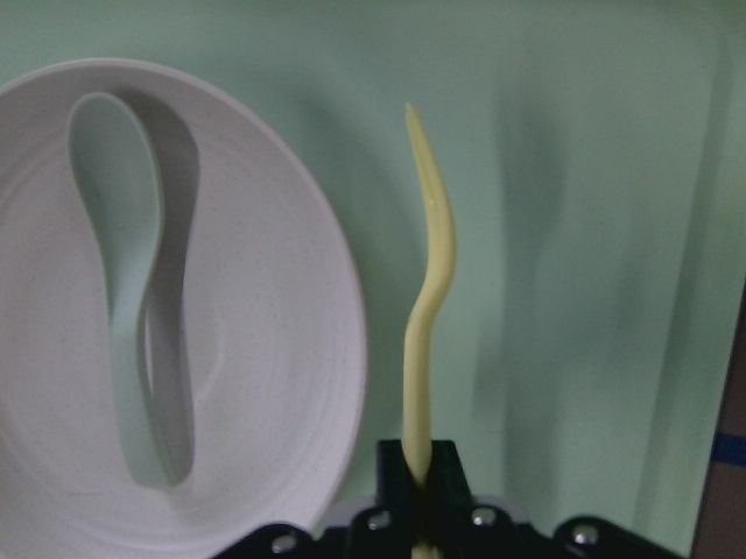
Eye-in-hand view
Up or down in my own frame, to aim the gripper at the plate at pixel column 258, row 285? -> Up
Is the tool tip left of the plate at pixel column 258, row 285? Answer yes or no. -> No
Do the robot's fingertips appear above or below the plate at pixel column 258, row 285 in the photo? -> Below
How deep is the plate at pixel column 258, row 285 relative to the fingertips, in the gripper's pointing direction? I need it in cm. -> 4.7 cm
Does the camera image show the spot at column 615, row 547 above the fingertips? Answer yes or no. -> No
